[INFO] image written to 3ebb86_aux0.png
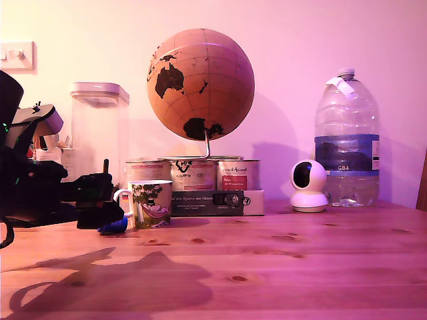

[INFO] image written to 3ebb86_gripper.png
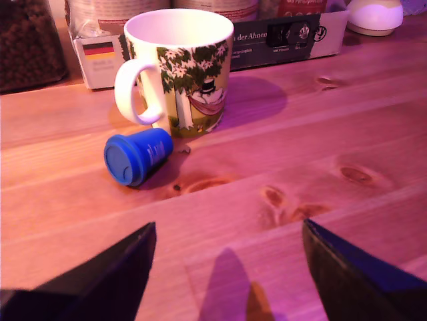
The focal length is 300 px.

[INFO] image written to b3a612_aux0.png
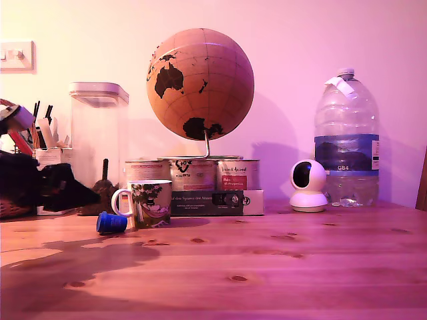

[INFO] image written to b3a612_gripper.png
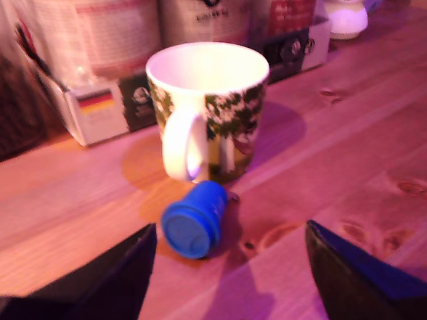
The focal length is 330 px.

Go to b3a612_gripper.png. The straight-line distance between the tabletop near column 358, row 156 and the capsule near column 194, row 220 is 163mm.
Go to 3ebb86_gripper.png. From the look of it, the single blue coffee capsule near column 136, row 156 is 197mm from the camera.
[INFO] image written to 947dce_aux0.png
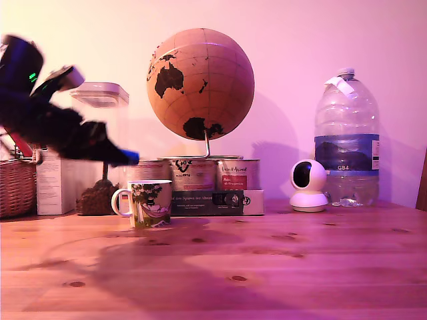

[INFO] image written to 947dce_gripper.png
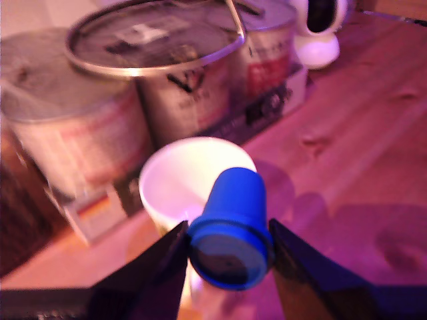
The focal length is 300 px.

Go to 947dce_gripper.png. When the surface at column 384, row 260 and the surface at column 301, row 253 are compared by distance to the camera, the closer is the surface at column 301, row 253.
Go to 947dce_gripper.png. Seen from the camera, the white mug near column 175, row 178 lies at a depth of 242mm.
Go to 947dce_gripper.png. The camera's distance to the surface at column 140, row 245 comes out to 266mm.
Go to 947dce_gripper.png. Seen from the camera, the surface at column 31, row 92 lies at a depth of 229mm.
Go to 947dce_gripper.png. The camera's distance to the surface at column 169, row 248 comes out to 104mm.
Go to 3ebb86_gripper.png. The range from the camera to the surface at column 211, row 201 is 207mm.
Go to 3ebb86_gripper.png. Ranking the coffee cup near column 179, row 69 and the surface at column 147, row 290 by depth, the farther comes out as the coffee cup near column 179, row 69.
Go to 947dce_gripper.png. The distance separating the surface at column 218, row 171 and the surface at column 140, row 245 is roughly 97mm.
